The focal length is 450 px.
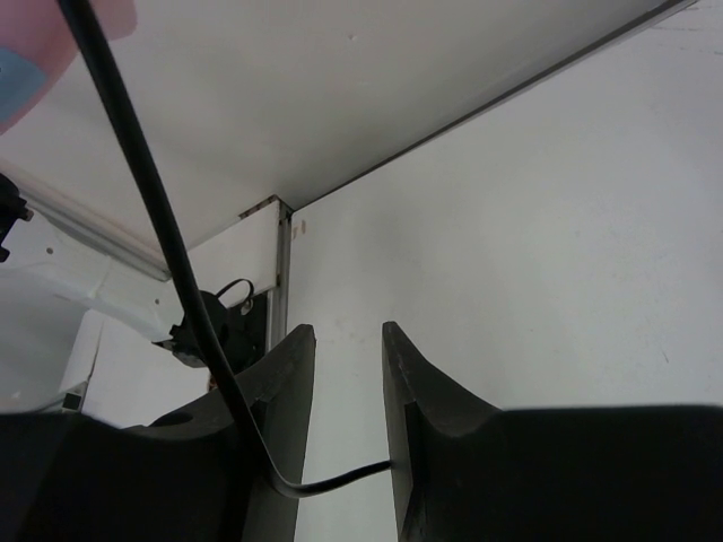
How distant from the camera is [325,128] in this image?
2.395 feet

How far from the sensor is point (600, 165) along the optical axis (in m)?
0.49

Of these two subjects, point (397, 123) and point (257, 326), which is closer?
point (257, 326)

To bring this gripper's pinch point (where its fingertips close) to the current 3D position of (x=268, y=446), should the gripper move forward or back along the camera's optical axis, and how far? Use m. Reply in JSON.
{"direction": "back", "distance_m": 0.068}

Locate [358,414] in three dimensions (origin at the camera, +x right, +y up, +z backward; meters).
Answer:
(-0.006, -0.161, -0.510)

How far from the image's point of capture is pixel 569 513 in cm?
2.9

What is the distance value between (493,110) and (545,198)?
186mm

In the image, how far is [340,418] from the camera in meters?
0.52

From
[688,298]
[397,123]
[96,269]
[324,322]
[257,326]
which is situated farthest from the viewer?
[397,123]

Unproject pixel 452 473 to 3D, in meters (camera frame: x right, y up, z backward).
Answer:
(0.010, -0.022, -0.049)

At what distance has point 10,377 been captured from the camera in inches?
58.41

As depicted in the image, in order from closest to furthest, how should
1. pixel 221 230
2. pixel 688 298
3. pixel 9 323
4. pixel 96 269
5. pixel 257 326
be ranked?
pixel 688 298 < pixel 96 269 < pixel 257 326 < pixel 221 230 < pixel 9 323

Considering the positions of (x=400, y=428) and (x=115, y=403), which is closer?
(x=400, y=428)

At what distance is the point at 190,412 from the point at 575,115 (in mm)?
585

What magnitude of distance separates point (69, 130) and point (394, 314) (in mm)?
580

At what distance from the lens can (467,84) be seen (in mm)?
689

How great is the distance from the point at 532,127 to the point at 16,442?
62.1 cm

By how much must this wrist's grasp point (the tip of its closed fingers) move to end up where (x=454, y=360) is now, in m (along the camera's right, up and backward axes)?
(0.102, -0.073, -0.327)

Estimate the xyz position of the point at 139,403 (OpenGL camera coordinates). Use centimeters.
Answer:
(-38.2, -22.1, -75.5)

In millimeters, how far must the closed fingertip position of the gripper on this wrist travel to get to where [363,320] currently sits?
428

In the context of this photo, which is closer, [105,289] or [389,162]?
[105,289]

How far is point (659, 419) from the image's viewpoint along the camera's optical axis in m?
0.03

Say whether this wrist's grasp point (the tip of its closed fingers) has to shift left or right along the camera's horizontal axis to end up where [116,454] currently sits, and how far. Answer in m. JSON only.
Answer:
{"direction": "left", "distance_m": 0.016}

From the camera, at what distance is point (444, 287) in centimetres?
52.8

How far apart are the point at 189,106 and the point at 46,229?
0.32 m

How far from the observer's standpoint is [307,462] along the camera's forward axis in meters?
0.52

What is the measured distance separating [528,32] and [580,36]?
0.08 meters
